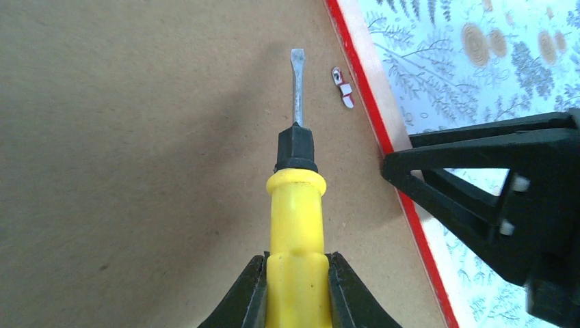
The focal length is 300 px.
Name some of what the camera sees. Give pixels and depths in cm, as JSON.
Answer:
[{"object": "yellow-handled screwdriver", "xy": [295, 219], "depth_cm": 8.3}, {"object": "metal clip", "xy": [342, 87], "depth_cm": 16.3}]

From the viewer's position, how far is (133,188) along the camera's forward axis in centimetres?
10.8

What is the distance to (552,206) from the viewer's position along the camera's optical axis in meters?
0.109

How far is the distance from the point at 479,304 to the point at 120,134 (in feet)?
0.837

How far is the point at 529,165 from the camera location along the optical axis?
0.111 meters

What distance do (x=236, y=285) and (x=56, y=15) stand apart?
113 millimetres

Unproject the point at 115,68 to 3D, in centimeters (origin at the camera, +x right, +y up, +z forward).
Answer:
(-6.6, 3.6, 11.1)

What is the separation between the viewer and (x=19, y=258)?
9.1cm

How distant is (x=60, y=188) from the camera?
98 mm

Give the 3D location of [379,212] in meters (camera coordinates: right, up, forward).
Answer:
(0.050, -0.028, 0.168)

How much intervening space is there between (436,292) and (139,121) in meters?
0.195

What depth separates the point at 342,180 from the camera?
0.157 m

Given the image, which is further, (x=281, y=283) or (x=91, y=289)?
(x=91, y=289)

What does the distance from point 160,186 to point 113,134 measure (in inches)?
0.99

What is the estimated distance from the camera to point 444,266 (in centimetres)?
19.2

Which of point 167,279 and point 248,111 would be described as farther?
point 248,111

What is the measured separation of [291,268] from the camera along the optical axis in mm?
76

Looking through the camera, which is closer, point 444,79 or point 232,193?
point 232,193
